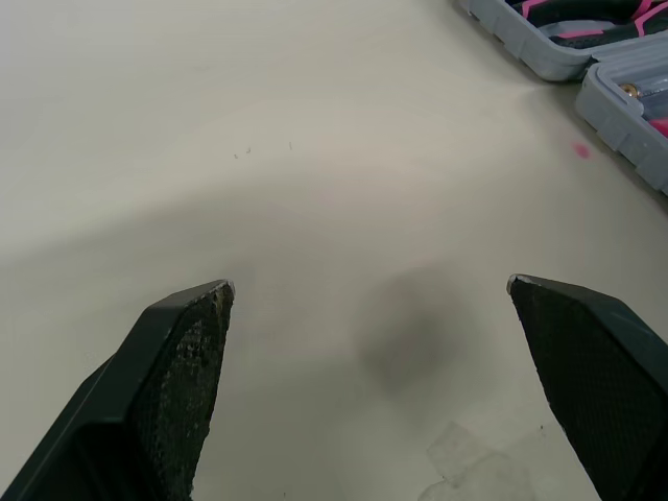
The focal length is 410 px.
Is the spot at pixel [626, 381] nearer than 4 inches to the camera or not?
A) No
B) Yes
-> B) Yes
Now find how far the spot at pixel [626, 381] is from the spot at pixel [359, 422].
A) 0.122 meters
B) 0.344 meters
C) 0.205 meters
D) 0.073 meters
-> D) 0.073 meters
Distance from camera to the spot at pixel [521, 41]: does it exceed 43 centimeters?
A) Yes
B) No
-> B) No
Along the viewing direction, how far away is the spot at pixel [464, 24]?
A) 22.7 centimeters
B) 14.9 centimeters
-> A) 22.7 centimeters
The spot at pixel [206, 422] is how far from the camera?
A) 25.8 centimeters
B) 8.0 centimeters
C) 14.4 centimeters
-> B) 8.0 centimeters
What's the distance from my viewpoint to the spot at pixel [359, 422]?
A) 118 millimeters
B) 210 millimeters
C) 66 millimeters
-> A) 118 millimeters
